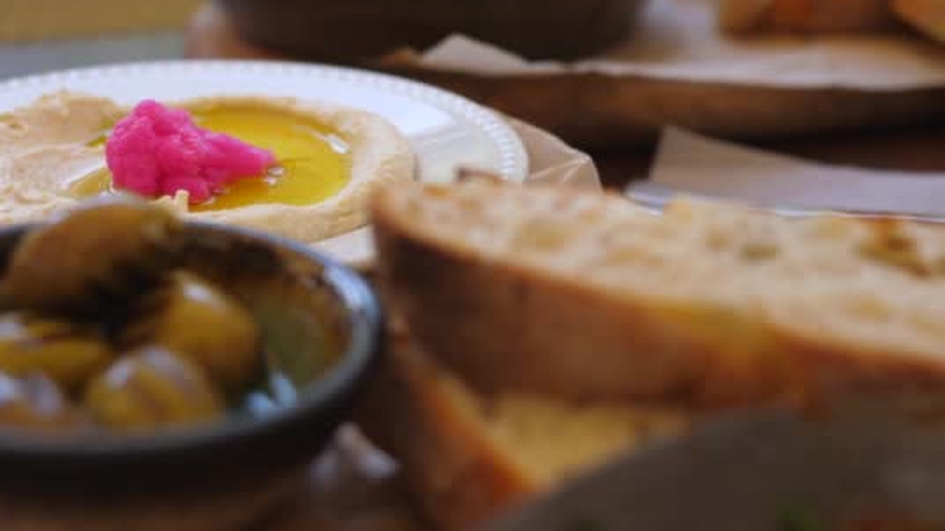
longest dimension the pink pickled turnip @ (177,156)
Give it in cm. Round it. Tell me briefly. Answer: 4 cm.
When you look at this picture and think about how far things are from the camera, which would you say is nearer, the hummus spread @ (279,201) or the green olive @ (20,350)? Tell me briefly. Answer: The nearer one is the green olive.
